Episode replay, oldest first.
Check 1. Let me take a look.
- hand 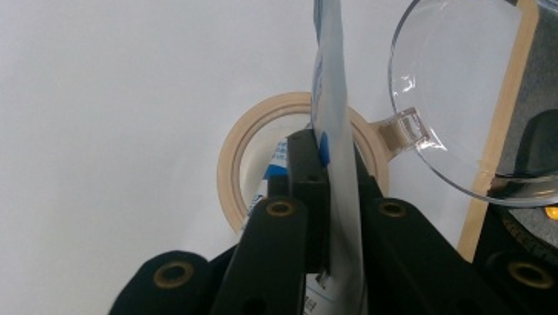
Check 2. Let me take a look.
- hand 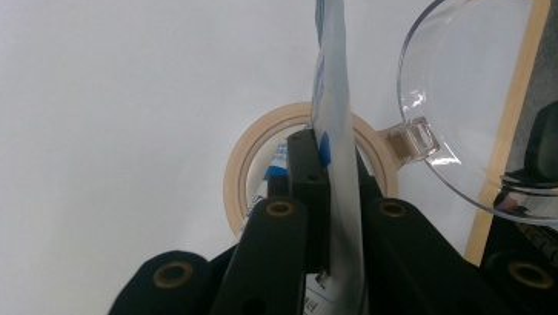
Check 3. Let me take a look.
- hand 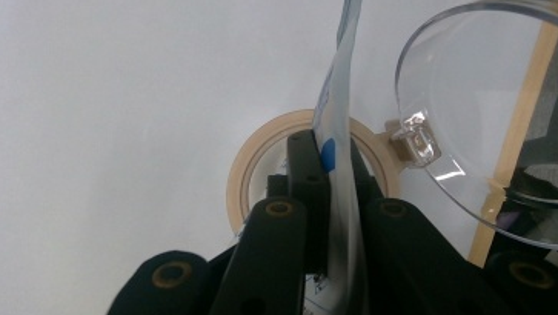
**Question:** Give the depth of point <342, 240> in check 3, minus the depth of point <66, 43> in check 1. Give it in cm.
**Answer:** -16cm

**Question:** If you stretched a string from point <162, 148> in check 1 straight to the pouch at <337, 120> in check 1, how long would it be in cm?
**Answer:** Approximately 18cm

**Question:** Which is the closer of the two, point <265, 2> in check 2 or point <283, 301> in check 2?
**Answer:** Point <283, 301> in check 2

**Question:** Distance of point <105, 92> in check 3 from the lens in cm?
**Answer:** Approximately 24cm

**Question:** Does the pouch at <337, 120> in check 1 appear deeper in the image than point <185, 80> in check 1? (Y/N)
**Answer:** N

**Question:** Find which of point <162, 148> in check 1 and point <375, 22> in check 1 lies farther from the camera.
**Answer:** Point <375, 22> in check 1

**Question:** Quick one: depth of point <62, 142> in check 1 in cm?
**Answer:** Approximately 23cm

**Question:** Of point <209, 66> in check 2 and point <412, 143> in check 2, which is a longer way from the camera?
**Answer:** Point <209, 66> in check 2

